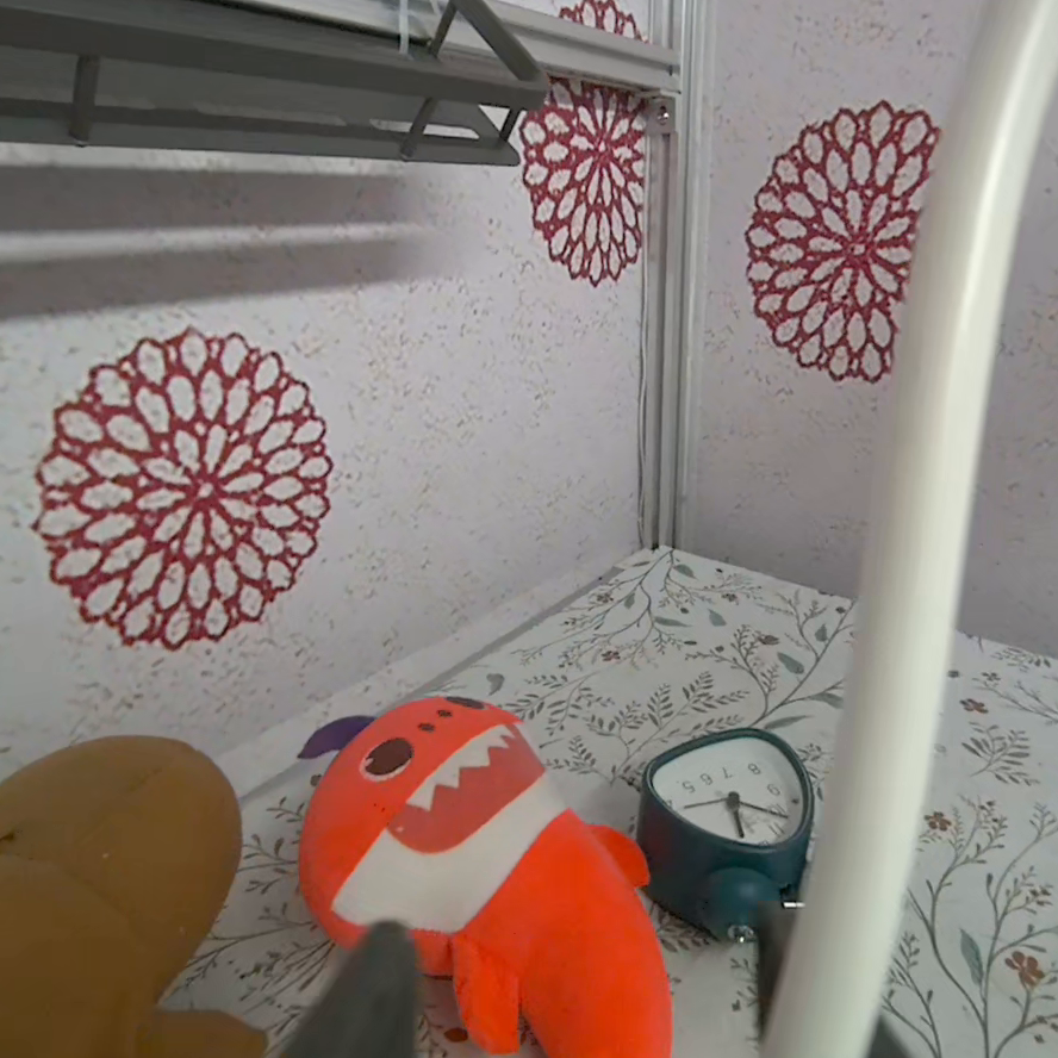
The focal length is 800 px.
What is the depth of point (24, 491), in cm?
36.5
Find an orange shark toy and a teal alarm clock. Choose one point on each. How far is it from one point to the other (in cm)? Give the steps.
Orange shark toy: pixel (443, 845), depth ≈ 31.0 cm
Teal alarm clock: pixel (721, 790), depth ≈ 38.8 cm
Difference across the image ≈ 11.8 cm
Depth difference = 38.8 - 31.0 = 7.8 cm
Distance = sqrt(difference across the image^2 + depth difference^2) = sqrt(11.8^2 + 7.8^2) = 14.1 cm
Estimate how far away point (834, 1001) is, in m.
0.056
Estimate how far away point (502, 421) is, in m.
0.617
